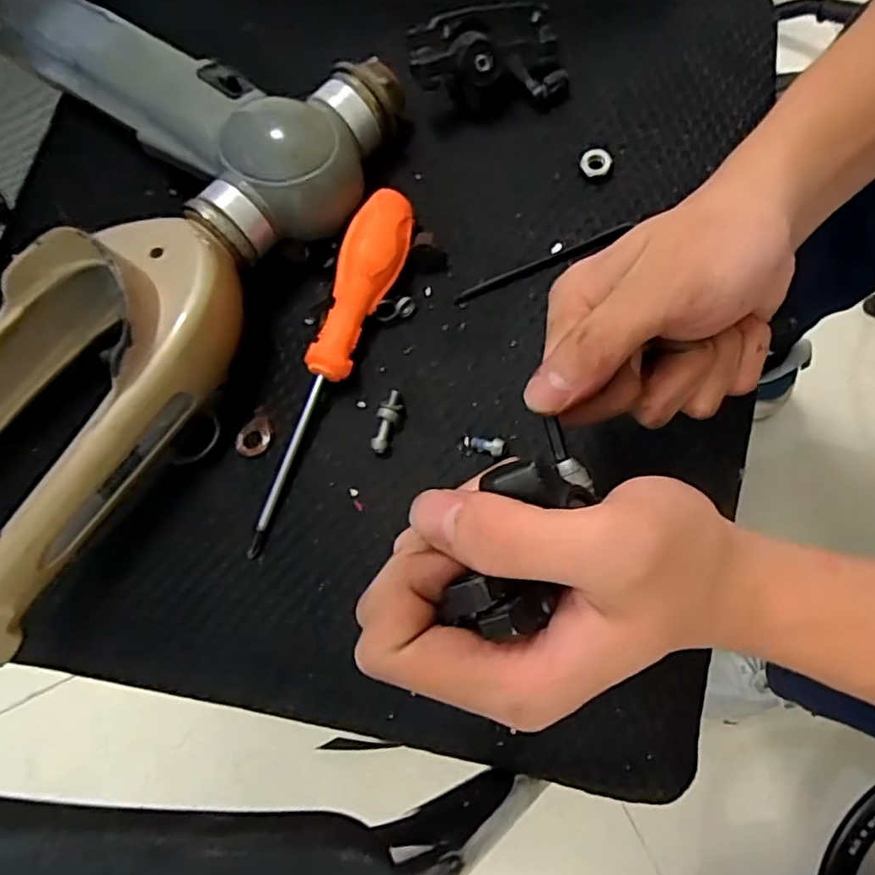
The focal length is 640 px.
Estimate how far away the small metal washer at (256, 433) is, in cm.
32.9
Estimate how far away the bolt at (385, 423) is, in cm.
32.7
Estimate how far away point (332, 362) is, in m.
0.311
